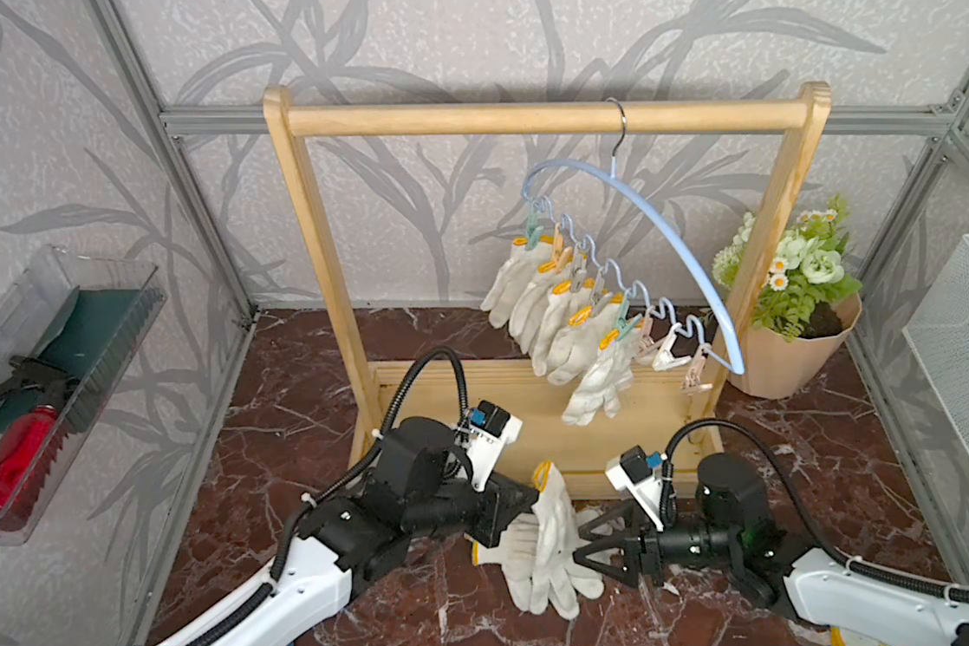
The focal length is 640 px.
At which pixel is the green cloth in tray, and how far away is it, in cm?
(81, 344), 73.8 cm
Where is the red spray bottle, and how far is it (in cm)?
(7, 488), 57.1 cm
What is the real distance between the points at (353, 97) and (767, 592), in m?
0.86
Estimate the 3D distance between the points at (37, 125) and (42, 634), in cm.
60.2
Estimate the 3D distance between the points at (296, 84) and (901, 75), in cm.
88.7
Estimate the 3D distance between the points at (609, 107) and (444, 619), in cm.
66.8
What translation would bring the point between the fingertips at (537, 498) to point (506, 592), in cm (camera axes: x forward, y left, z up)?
11.4, 4.0, -15.4
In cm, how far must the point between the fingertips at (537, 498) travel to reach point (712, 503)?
20.2
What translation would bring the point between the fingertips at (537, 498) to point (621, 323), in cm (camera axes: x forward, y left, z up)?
0.0, -10.0, 20.8
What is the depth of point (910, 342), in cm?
90.8
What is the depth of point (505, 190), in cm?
107.9
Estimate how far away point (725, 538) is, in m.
0.68
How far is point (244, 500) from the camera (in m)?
0.97
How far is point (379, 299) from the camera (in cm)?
127.2
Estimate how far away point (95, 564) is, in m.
0.85
